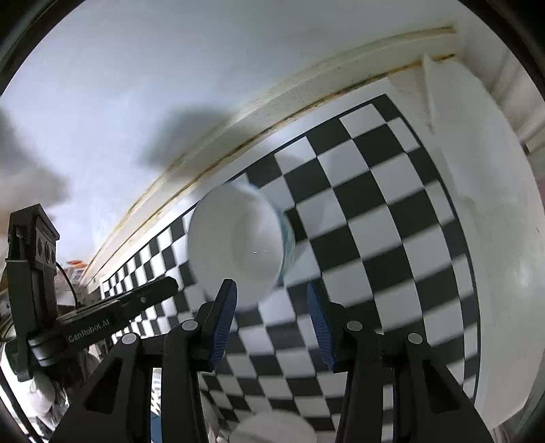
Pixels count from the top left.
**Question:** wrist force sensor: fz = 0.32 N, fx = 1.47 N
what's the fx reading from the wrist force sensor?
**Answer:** The wrist force sensor reads 1.47 N for fx.

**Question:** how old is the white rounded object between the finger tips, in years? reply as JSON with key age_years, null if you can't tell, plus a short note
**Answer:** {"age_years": null, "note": "can't tell age from the photo"}

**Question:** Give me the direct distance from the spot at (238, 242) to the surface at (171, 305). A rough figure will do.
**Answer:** 20 centimetres

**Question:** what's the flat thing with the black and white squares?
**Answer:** It's a checkered mat or cloth laid out under the other objects.

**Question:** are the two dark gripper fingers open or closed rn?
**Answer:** open, with a gap between them

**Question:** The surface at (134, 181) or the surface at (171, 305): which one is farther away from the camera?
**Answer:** The surface at (171, 305)

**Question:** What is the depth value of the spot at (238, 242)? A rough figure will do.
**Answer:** 25 centimetres

